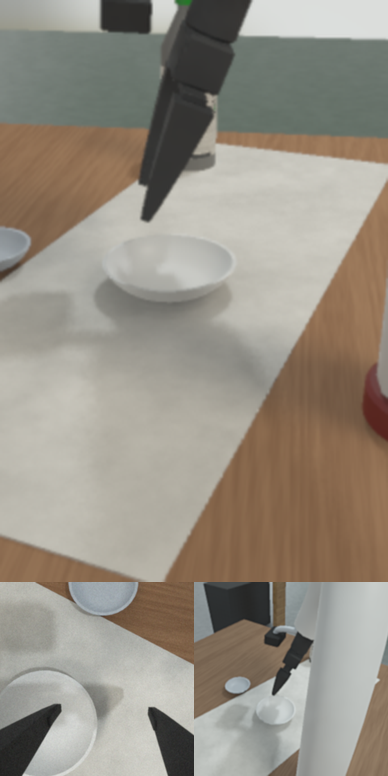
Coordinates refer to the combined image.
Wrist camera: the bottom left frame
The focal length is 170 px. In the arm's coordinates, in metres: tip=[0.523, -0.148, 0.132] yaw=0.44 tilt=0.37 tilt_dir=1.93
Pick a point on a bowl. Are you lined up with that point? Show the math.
Bowl: pixel (65, 730)
Spot straight below the gripper: (106, 705)
Offset right in the picture ≈ -0.045 m
Offset up in the picture ≈ -0.029 m
Picture right, in the arm's axes = (cos(yaw), sin(yaw)) = (cos(0.44), sin(0.44)) = (0.905, 0.426)
Picture up, in the arm's axes = (-sin(yaw), cos(yaw)) = (-0.426, 0.905)
Move = offset right * picture right + offset up * picture up = -0.045 * (0.905, 0.426) + (-0.029) * (-0.426, 0.905) = (-0.028, -0.045) m
Target = tip + move = (0.523, -0.148) + (-0.028, -0.045) = (0.495, -0.193) m
Length of the move = sqrt((-0.028)^2 + (-0.045)^2) = 0.053 m
Lined up (within 0.02 m)? 0.053 >= 0.02, so no
